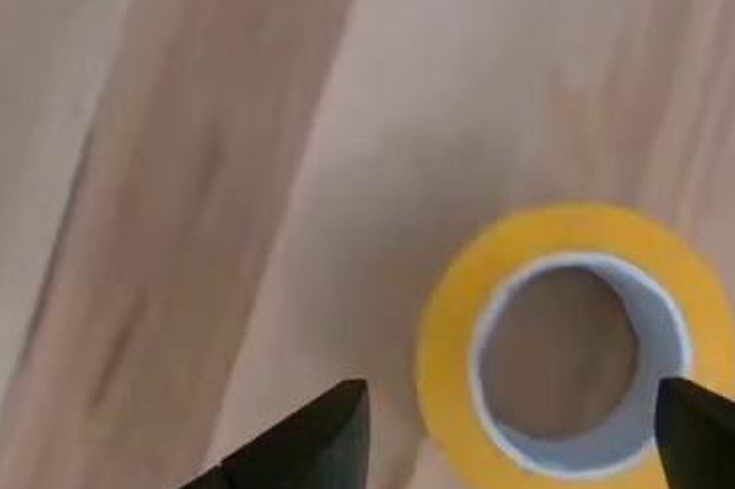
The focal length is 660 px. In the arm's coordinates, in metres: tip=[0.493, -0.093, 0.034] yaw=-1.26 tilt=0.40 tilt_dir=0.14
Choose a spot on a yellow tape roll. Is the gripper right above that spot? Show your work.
Yellow tape roll: at (580, 481)
Spot straight below the gripper: (495, 385)
Offset right in the picture: about 0.013 m
Offset up in the picture: about -0.015 m
Picture right, in the arm's axes = (cos(yaw), sin(yaw)) = (cos(-1.26), sin(-1.26)) = (0.306, -0.952)
Picture up, in the arm's axes = (-sin(yaw), cos(yaw)) = (0.952, 0.306)
Move = offset right * picture right + offset up * picture up = 0.013 * (0.306, -0.952) + (-0.015) * (0.952, 0.306) = (-0.010, -0.017) m
Target = tip + move = (0.493, -0.093) + (-0.010, -0.017) = (0.483, -0.110) m
Length of the move = sqrt((-0.010)^2 + (-0.017)^2) = 0.01972 m
Lined up (within 0.02 m)? 0.01972 < 0.02, so yes
